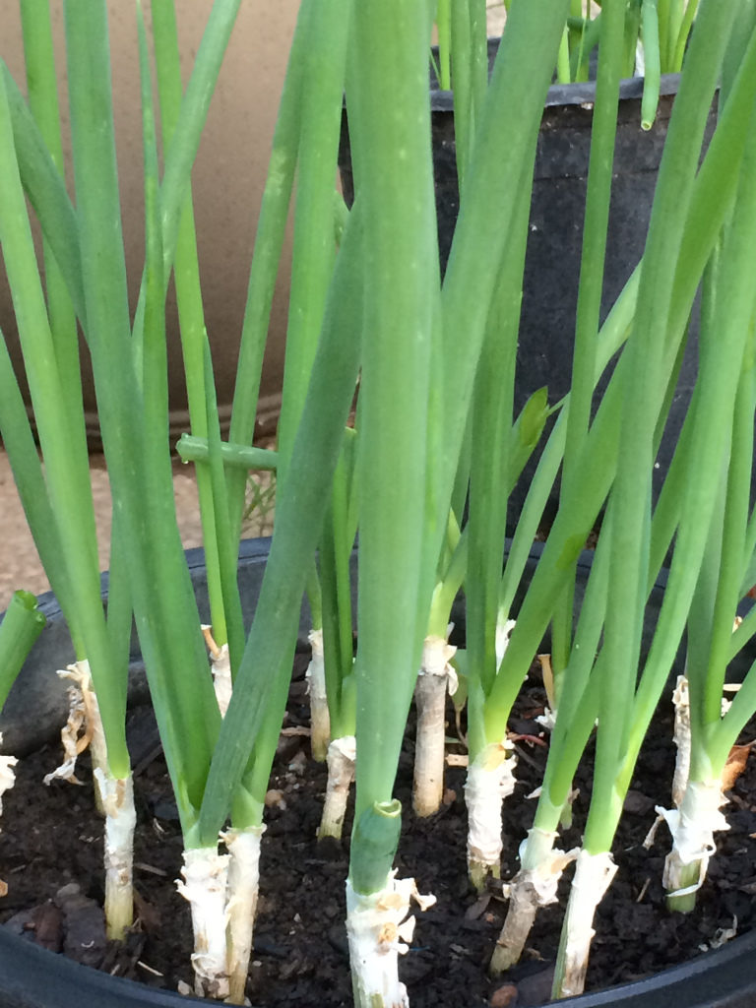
1. Identify the one closer to the camera: the white root located at x=432, y=724 or the black plastic pot located at x=564, y=236.
1: the black plastic pot 2: the white root
2
2. Give me the range from the camera to the spot at x=465, y=272.
1: 0.04 meters 2: 0.08 meters 3: 0.16 meters 4: 0.34 meters
4
3. How long would a straight line from the white root located at x=432, y=724 to the black plastic pot located at x=564, y=236 be?
1: 0.13 meters 2: 0.28 meters
2
4. Which one is deeper in the image, the spot at x=489, y=408 or the spot at x=383, y=230?
1: the spot at x=383, y=230 2: the spot at x=489, y=408
2
5. Tell me the distance between the camera and the spot at x=719, y=740.
1: 0.24 meters 2: 0.42 meters 3: 0.14 meters 4: 0.08 meters
2
6. Determine the distance from the spot at x=489, y=408 to the spot at x=383, y=230.
1: 0.10 meters 2: 0.21 meters
1
